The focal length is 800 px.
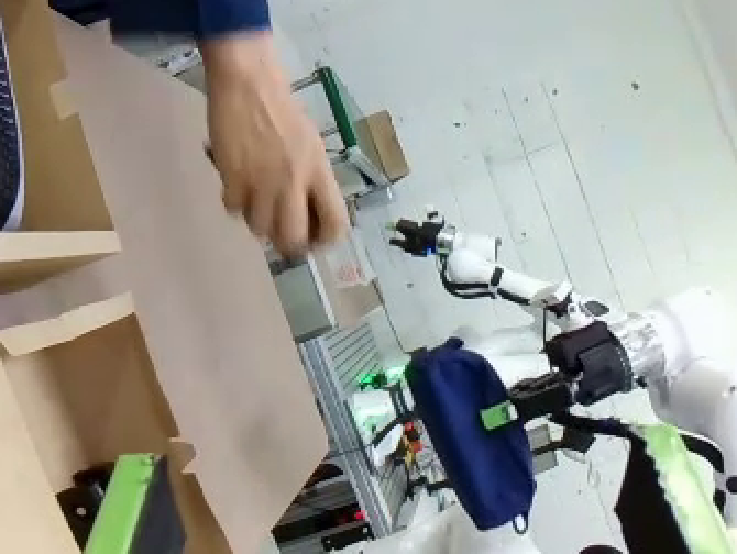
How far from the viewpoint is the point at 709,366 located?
0.897 meters

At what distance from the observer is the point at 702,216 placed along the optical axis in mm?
3175

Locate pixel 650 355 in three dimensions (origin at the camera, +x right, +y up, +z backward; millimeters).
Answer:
(332, -93, -901)

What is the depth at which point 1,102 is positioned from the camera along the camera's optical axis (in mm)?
422

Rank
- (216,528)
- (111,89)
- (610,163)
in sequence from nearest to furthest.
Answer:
(216,528), (111,89), (610,163)

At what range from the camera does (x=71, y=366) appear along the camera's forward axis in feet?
1.787

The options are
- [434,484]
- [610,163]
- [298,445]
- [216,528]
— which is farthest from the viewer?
[610,163]

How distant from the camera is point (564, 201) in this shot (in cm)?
327.4

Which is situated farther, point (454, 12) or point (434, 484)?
point (454, 12)

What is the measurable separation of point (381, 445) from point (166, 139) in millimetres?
1480

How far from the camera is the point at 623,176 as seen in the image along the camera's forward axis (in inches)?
127.39

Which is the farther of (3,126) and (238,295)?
(238,295)

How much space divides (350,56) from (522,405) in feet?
9.178

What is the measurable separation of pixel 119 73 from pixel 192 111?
24.3 centimetres

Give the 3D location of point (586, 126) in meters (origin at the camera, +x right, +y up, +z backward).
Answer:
(0.926, 0.636, -3.265)

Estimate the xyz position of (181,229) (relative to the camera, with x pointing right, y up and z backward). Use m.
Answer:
(-0.220, 0.055, -0.919)

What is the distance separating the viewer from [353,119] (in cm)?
217.5

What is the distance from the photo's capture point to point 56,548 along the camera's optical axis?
1.158 ft

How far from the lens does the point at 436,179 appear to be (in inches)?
132.49

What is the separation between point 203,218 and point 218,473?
1.193ft

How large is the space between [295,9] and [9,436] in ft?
10.902

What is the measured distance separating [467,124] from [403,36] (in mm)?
486

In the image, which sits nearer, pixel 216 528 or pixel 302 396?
pixel 216 528
